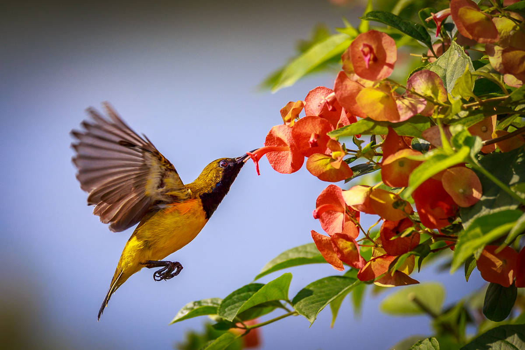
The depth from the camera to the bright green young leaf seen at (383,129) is 11.6 in.
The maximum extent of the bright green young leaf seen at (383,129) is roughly 2.0 in.
